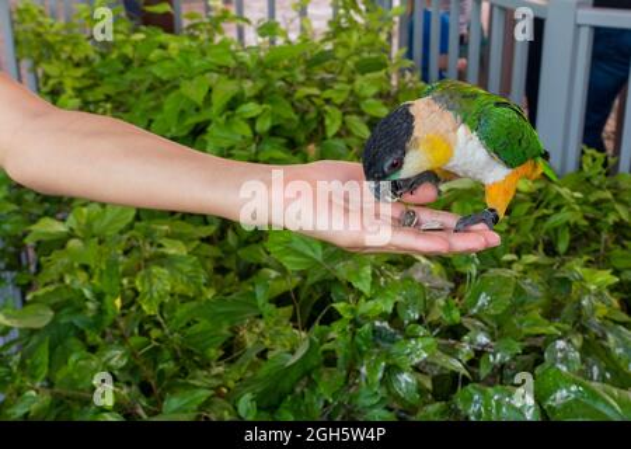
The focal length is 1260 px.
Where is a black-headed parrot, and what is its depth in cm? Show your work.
Position in the image: (456, 146)
Edges: (366, 143), (546, 152)
Apparent span = sqrt((546 - 366)**2 + (152 - 143)**2) = 180 px
True span ~ 13.8 cm
Distance = focal length * true span / apparent span = 1260 * 13.8 / 180 = 96.6 cm
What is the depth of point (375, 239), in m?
0.933
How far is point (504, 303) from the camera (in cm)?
110.3
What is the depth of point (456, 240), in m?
0.932
